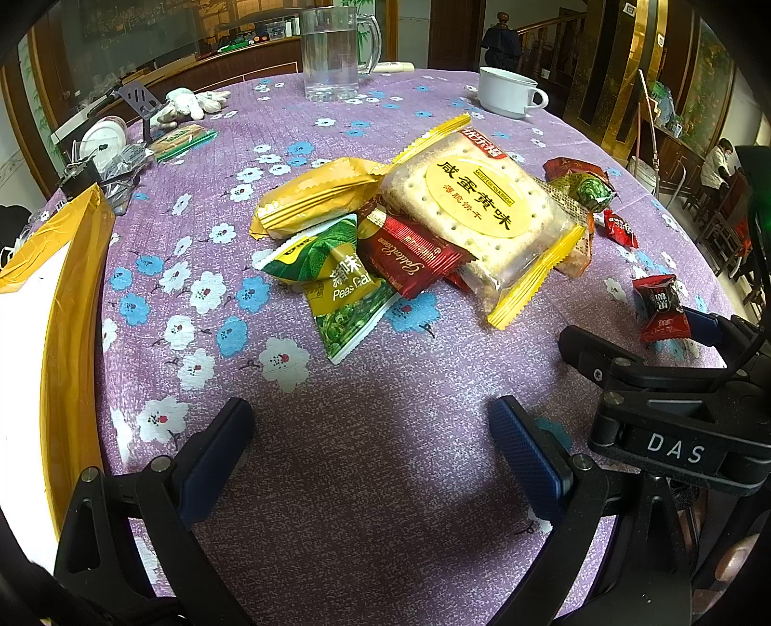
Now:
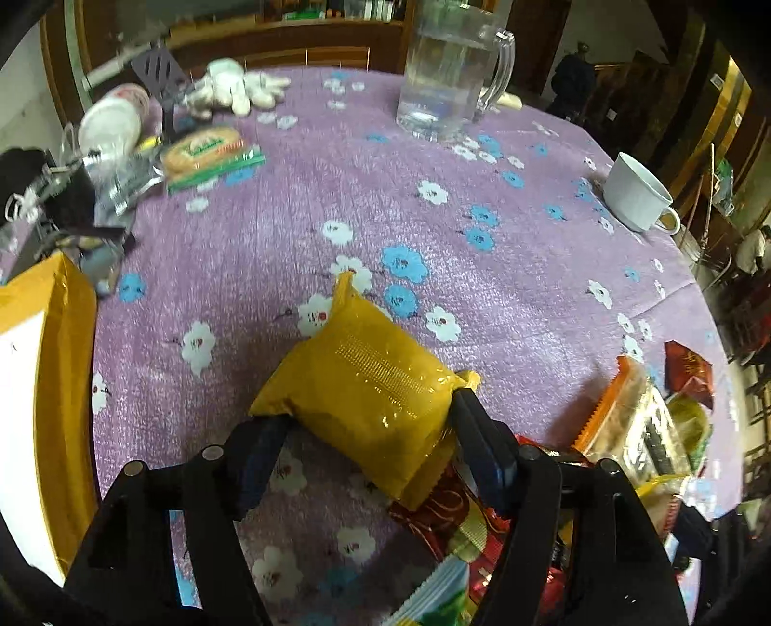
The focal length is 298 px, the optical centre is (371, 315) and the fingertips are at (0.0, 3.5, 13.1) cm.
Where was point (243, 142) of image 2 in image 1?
[202, 127]
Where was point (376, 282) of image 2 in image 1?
[283, 159]
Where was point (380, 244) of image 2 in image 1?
[286, 145]
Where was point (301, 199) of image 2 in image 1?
[241, 142]
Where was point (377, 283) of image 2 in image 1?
[283, 159]
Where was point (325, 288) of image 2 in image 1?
[253, 165]
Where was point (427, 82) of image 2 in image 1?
[316, 69]
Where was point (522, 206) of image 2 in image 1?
[394, 115]
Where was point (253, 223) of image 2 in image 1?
[212, 155]
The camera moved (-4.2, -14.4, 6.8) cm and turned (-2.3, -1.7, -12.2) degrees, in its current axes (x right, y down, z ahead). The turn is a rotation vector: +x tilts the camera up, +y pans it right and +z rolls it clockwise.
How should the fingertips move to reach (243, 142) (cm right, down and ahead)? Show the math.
Same point in image 1: (202, 127)
Lens distortion: too large to triangulate
Depth ≈ 21.0 cm
Right of the camera ≈ -11.2 cm
Down from the camera ≈ -15.1 cm
Offset = (right, down, depth) - fingertips = (-11.2, -15.1, 21.0) - (0.0, 3.5, 13.1) = (-11.2, -18.6, 7.9) cm
Between the fingers? no
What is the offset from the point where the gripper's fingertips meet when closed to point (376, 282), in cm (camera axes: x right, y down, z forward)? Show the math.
Same point in image 1: (283, 159)
Lens distortion: too large to triangulate
Depth ≈ 15.7 cm
Right of the camera = (x - centre x) · depth / focal length = (376 - 371) · 15.7 / 298 = 0.3 cm
Down from the camera = (y - centre y) · depth / focal length = (282 - 315) · 15.7 / 298 = -1.7 cm
Offset = (right, down, depth) - fingertips = (0.3, -1.7, 15.7) - (0.0, 3.5, 13.1) = (0.3, -5.2, 2.6) cm
Between the fingers? no
